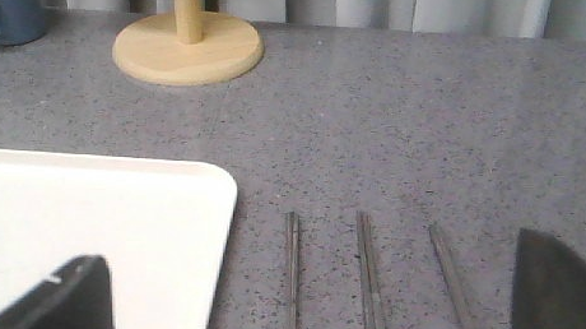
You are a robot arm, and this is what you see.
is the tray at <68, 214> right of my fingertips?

No

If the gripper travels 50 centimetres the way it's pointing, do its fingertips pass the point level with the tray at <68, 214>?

Yes

